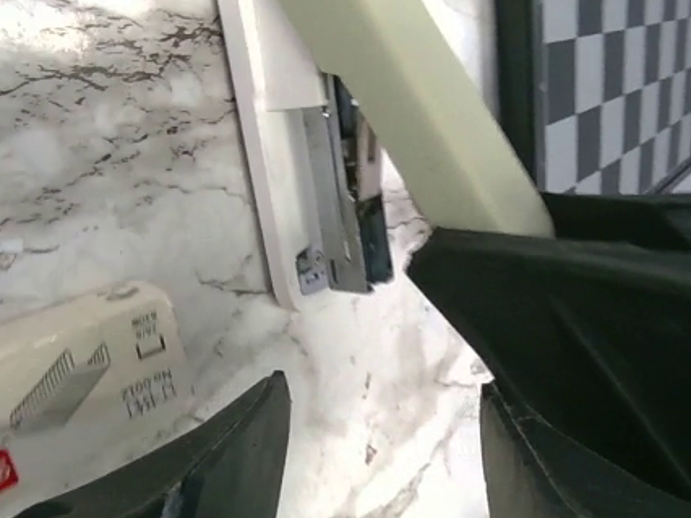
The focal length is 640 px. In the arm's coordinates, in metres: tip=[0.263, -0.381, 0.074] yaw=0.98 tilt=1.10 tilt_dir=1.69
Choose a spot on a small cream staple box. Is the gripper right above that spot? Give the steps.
Small cream staple box: at (10, 413)
Where the gripper would land: (382, 394)
Error right in the picture ≈ -0.061 m
Error up in the picture ≈ 0.006 m (measured parallel to the ground, though from here the point appears below the landing spot)
Picture right, in the arm's axes = (cos(yaw), sin(yaw)) = (cos(0.98), sin(0.98)) = (0.557, 0.830)
Picture up, in the arm's axes = (-sin(yaw), cos(yaw)) = (-0.830, 0.557)
Move = error right · picture right + error up · picture up = -0.061 · (0.557, 0.830) + 0.006 · (-0.830, 0.557) = (-0.039, -0.047) m
New position = tip + move = (0.263, -0.381) + (-0.039, -0.047) = (0.224, -0.428) m
Length of the move = √((-0.039)² + (-0.047)²) = 0.061 m
Lined up (within 0.02 m)? 0.061 ≥ 0.02, so no
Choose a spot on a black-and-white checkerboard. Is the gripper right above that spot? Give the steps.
Black-and-white checkerboard: at (612, 18)
Where the gripper would land: (382, 394)
Error right in the picture ≈ 0.251 m
Error up in the picture ≈ 0.123 m
Picture right, in the arm's axes = (cos(yaw), sin(yaw)) = (cos(0.98), sin(0.98)) = (0.557, 0.830)
Picture up, in the arm's axes = (-sin(yaw), cos(yaw)) = (-0.830, 0.557)
Move = error right · picture right + error up · picture up = 0.251 · (0.557, 0.830) + 0.123 · (-0.830, 0.557) = (0.038, 0.277) m
New position = tip + move = (0.263, -0.381) + (0.038, 0.277) = (0.301, -0.104) m
Length of the move = √(0.038² + 0.277²) = 0.280 m
Lined up (within 0.02 m)? 0.280 ≥ 0.02, so no
